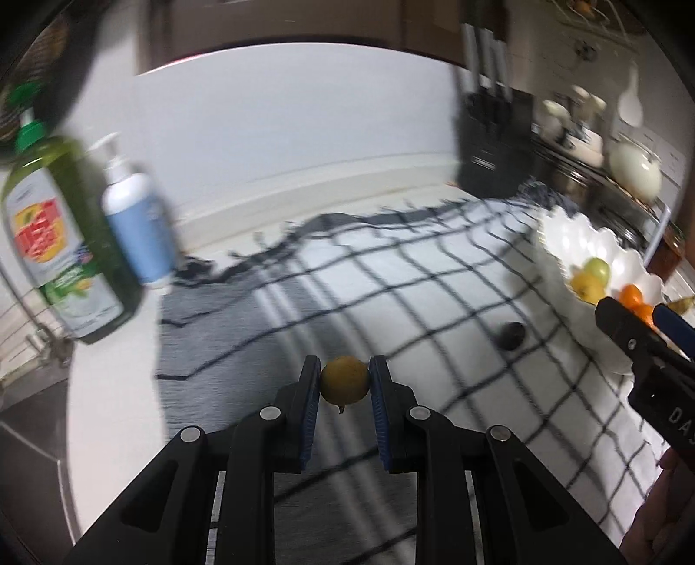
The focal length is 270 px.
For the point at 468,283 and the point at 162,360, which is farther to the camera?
the point at 468,283

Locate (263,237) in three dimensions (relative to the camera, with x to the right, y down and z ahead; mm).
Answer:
(-104, -74, 327)

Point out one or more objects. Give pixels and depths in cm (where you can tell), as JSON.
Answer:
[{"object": "dark plum", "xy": [511, 335], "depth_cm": 19.4}, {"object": "small yellow fruit", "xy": [345, 378], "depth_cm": 10.6}, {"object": "blue pump bottle", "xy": [139, 222], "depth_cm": 20.4}, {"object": "green dish-soap bottle", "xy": [57, 244]}, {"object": "checked cloth", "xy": [391, 278], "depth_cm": 27.0}]

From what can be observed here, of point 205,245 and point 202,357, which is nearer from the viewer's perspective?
point 202,357

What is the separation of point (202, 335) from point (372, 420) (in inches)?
6.32

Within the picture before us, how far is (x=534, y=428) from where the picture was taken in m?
0.149

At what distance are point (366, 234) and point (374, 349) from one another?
16.0cm

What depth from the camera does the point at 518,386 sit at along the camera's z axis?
177 millimetres

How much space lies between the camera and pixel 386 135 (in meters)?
0.368

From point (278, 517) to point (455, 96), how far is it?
1.994 feet

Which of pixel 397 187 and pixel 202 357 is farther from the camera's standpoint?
pixel 397 187

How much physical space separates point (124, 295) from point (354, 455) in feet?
0.890

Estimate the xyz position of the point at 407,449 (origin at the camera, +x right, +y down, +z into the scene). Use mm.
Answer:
(18, 43, 64)

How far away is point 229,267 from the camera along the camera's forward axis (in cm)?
27.1

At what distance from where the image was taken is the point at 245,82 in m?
0.222

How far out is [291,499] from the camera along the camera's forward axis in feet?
0.418

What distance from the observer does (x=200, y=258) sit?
0.298 m

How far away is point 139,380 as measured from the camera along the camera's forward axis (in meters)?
0.181
